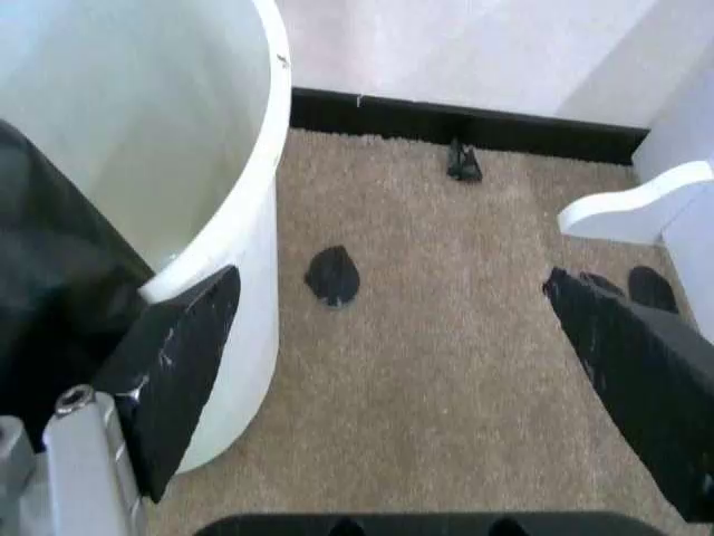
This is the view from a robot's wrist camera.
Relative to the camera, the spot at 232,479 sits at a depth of 35.2 centimetres.
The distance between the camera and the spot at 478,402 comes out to 40.2 centimetres.
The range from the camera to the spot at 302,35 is 45.8 centimetres.
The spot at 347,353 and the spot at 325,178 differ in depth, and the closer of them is the spot at 347,353.
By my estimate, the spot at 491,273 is 46.6 centimetres from the camera.
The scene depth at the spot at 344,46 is 46.1 centimetres.
